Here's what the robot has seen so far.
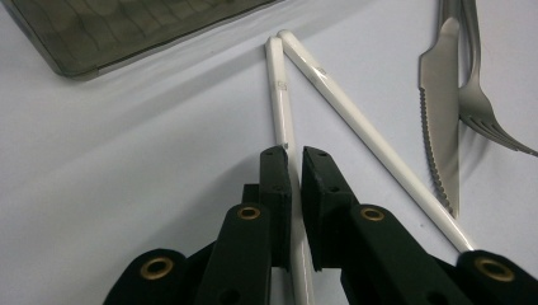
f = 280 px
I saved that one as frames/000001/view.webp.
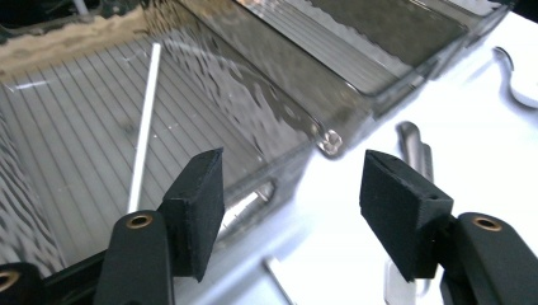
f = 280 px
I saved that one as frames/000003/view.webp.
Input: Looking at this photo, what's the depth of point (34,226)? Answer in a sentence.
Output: The scene depth at point (34,226) is 162mm.
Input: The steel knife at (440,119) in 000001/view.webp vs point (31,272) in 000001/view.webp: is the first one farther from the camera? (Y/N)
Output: Y
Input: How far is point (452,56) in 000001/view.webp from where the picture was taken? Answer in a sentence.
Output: Point (452,56) in 000001/view.webp appears at a camera distance of 164mm.
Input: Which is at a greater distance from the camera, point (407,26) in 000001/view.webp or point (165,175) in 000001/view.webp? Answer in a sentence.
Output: For point (407,26) in 000001/view.webp versus point (165,175) in 000001/view.webp, the deeper object is point (407,26) in 000001/view.webp.
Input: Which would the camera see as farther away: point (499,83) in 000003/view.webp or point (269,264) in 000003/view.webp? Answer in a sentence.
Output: Comparing point (499,83) in 000003/view.webp with point (269,264) in 000003/view.webp, the object at greater depth is point (499,83) in 000003/view.webp.
